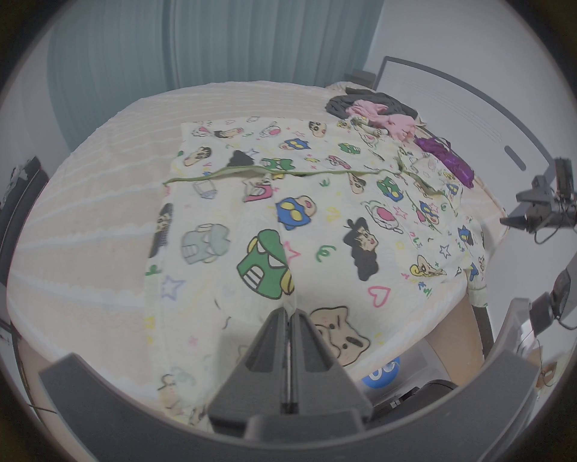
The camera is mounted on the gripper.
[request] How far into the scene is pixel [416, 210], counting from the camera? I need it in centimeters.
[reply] 20.4 cm or so.
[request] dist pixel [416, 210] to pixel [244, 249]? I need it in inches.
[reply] Around 10.1 in.
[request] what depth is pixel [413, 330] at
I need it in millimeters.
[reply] The camera is 112 mm from pixel [413, 330].
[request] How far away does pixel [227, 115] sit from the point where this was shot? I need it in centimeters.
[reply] I'd estimate 33.2 cm.
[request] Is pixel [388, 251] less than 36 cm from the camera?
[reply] yes
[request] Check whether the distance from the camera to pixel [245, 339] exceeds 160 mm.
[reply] no
